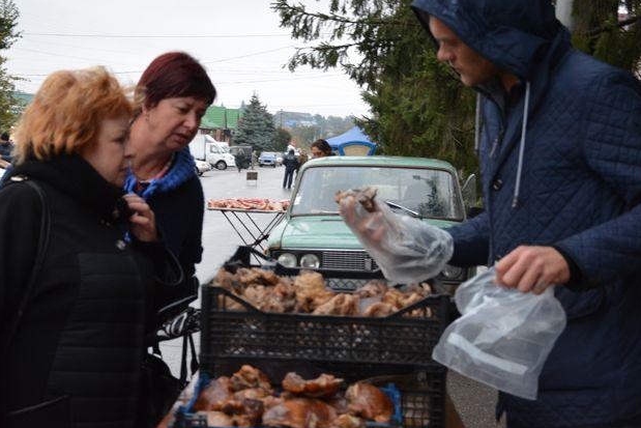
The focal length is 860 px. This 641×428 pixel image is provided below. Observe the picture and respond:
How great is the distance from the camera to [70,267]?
2.54 meters

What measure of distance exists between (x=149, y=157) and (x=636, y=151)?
214 centimetres

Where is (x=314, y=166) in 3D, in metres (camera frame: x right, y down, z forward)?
(-0.07, -0.49, 8.96)

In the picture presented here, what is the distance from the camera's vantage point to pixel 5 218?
8.10 ft

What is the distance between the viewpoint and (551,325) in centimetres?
219

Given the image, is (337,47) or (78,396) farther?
(337,47)

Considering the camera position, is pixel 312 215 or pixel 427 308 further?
pixel 312 215

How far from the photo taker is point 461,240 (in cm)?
279

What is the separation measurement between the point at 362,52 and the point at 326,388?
403 inches

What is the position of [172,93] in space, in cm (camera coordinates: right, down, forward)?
(-61, -50, 355)

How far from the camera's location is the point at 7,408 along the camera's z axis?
8.30ft

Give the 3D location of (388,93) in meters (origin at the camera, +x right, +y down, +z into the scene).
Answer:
(1.10, -1.93, 13.89)

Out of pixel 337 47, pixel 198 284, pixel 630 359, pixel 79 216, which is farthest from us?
pixel 337 47

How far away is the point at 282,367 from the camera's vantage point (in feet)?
8.14

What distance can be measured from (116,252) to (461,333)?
43.1 inches

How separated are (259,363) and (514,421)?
0.74 m

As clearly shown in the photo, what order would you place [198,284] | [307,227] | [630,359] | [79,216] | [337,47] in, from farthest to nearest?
[337,47]
[307,227]
[198,284]
[79,216]
[630,359]

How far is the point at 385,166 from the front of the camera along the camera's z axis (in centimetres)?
879

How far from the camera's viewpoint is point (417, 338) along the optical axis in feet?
7.97

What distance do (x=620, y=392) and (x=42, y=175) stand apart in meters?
1.73

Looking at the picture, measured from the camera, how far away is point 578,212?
222 centimetres

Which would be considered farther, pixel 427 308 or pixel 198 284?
pixel 198 284

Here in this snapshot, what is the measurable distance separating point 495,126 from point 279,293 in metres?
0.80
